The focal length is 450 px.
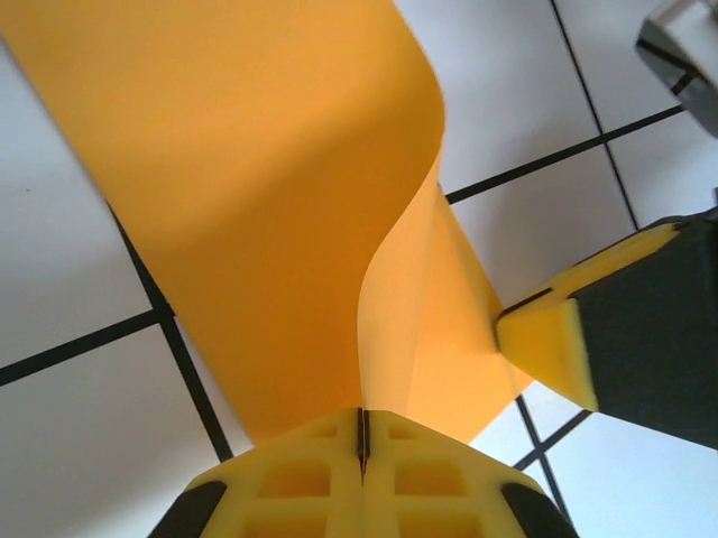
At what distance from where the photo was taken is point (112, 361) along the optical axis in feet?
0.369

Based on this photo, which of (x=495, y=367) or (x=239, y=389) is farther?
(x=495, y=367)

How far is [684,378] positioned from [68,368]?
6.21 inches

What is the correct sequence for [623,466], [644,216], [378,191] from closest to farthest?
[378,191]
[623,466]
[644,216]

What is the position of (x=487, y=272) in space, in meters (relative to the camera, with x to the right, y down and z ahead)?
(0.049, 0.000, 0.166)

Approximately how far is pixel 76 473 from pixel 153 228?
0.209ft

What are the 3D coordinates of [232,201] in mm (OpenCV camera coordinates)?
(-36, -21, 130)

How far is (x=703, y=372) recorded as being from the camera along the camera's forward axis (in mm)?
113

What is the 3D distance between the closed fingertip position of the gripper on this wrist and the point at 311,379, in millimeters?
42

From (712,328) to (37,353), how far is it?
16.7cm

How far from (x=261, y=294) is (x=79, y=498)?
0.067m

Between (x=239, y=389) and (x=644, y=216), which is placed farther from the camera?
(x=644, y=216)

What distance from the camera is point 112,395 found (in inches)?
4.40

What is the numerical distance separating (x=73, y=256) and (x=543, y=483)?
17.3 cm

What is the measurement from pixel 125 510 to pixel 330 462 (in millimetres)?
73

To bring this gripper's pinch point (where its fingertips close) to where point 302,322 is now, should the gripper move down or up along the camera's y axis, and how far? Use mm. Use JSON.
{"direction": "up", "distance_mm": 19}

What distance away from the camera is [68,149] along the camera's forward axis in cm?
11.4

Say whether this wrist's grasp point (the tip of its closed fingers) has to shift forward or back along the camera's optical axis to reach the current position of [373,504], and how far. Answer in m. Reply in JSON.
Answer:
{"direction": "back", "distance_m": 0.034}

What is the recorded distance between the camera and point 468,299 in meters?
0.160

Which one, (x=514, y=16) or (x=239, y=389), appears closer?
(x=239, y=389)

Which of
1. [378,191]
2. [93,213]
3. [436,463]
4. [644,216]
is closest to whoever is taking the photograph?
[436,463]

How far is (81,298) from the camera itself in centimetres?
11.1

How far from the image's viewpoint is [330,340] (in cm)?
13.7

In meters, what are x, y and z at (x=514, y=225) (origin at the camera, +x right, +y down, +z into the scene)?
(0.062, -0.018, 0.174)

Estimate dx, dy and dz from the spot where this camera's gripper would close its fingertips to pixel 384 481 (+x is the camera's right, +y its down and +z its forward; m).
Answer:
(0.003, -0.003, -0.029)

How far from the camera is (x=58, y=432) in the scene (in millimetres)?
106

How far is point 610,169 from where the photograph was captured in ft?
0.664
